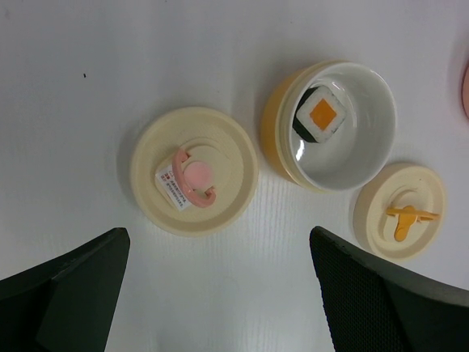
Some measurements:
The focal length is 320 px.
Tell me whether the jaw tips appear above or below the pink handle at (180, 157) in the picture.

The jaw tips appear below the pink handle at (180, 157) in the picture.

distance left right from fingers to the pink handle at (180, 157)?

The lateral shift required before the jaws line up with the pink handle at (180, 157) is 3.0 cm to the left.

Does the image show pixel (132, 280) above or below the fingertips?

Pixel (132, 280) appears below the fingertips in the image.

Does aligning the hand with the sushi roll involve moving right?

Yes.

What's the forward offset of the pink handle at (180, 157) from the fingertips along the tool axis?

The forward offset of the pink handle at (180, 157) from the gripper's fingertips along the gripper's pointing direction is 11.3 cm.

